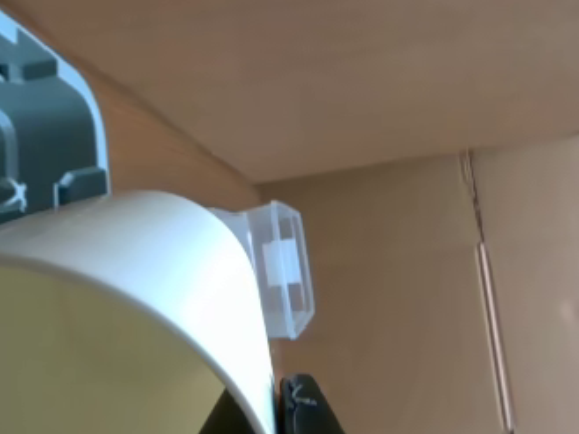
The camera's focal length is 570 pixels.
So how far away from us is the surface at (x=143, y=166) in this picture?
about 58.9 centimetres
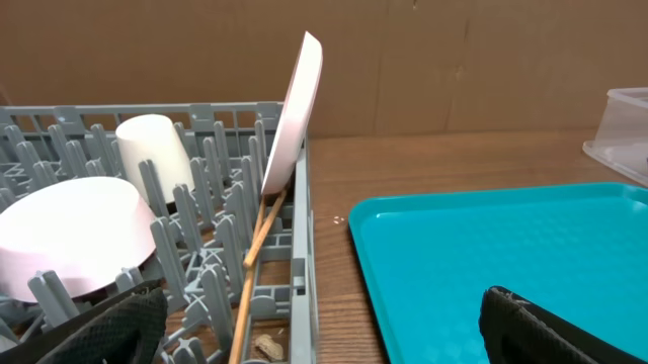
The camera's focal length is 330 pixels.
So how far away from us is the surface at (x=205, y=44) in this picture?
about 50.8 centimetres
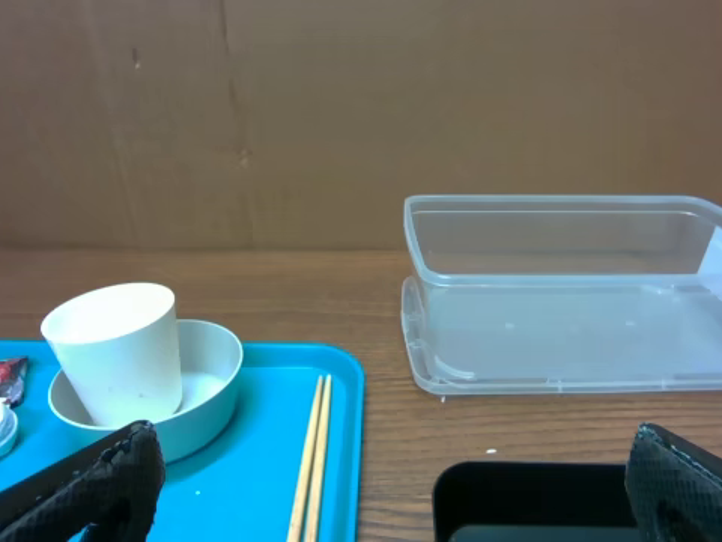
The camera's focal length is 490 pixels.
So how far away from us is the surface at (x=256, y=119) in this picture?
about 57.3 centimetres
